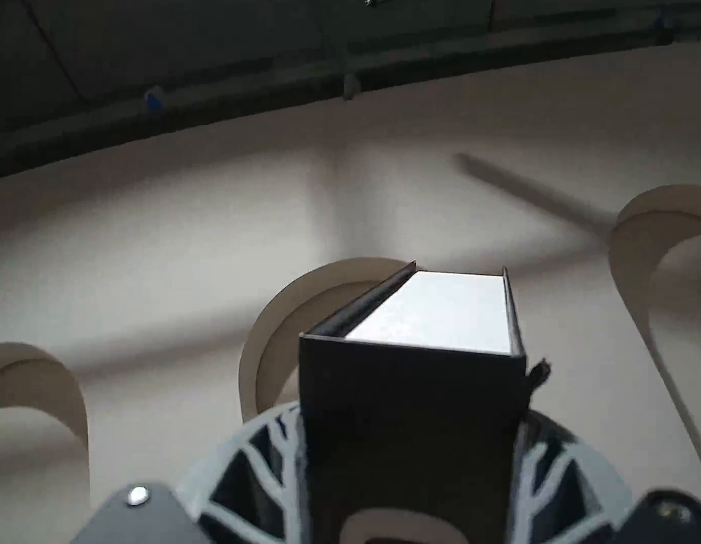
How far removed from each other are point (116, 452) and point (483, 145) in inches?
66.20

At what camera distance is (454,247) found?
172.0cm

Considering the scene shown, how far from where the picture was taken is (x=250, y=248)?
1794 mm

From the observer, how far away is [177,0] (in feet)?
10.95

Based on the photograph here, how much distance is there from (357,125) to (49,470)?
1.71m

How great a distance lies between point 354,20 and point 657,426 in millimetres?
3495

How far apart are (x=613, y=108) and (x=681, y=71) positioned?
502mm

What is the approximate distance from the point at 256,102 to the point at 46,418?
1.49 m

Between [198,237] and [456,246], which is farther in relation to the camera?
[198,237]

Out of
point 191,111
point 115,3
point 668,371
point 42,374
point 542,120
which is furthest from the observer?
point 115,3

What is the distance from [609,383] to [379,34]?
3.36 metres

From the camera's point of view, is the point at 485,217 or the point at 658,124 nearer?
the point at 485,217

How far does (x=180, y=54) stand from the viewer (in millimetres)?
3683

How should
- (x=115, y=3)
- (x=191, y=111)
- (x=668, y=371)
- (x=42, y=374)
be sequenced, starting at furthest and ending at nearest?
(x=115, y=3)
(x=191, y=111)
(x=42, y=374)
(x=668, y=371)

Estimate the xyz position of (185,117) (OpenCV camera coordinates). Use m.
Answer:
(-0.716, -0.658, 2.143)

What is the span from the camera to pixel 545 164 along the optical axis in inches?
73.36

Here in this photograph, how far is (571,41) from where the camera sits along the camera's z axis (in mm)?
2187

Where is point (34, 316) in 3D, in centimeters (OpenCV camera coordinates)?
(-112.4, 15.5, 173.6)

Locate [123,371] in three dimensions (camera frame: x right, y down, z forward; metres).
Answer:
(-0.737, 0.320, 1.609)

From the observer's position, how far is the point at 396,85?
219.4cm

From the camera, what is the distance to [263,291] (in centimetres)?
170.3

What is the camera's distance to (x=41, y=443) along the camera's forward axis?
5.570 ft

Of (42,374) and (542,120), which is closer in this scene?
(42,374)
